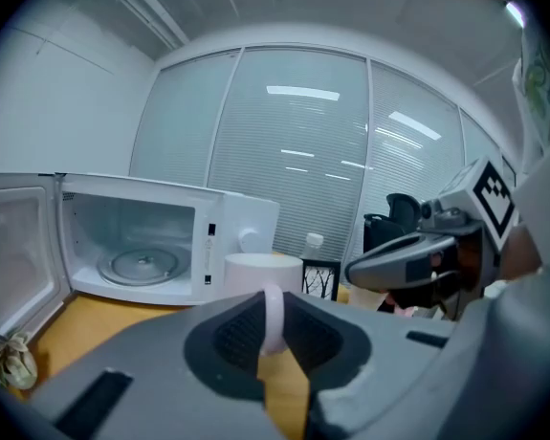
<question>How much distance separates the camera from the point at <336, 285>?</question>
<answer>It's 12.5 inches away.</answer>
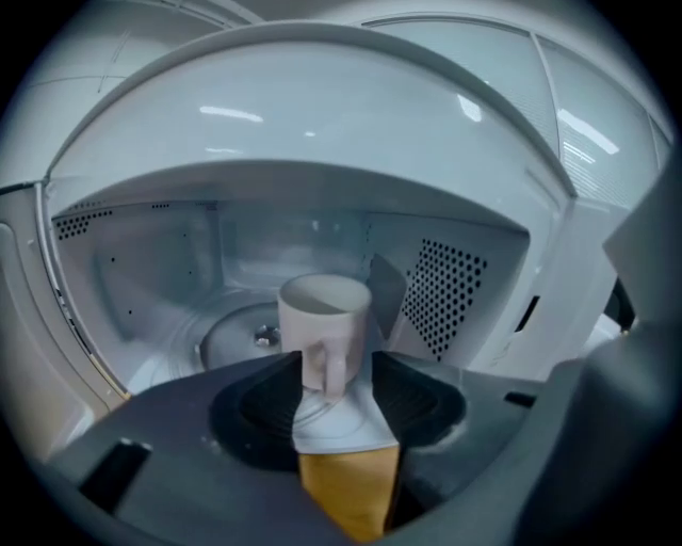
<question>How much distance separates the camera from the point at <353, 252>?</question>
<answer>It's 12.2 inches away.</answer>
